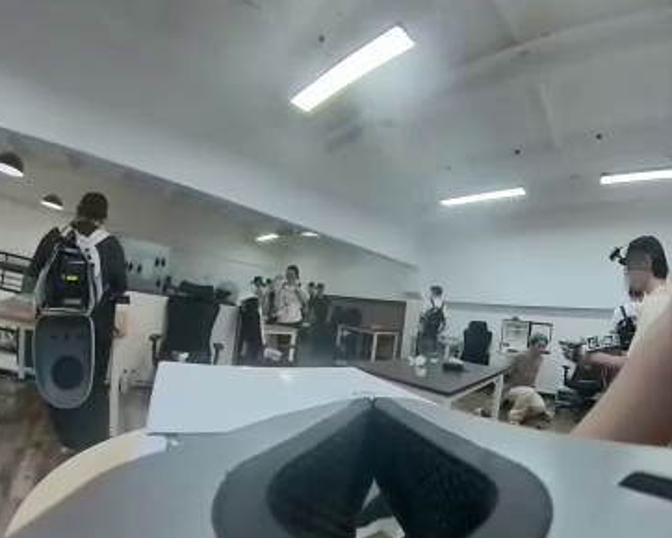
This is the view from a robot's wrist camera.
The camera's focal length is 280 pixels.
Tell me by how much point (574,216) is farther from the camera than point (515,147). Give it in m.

0.53 meters

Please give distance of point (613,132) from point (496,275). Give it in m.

2.93 meters

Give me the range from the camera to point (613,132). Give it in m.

2.13 meters

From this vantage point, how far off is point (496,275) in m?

4.47 meters

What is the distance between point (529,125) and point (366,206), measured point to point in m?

2.77 meters

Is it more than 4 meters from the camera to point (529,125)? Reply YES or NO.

NO

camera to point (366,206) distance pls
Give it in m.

4.66 meters

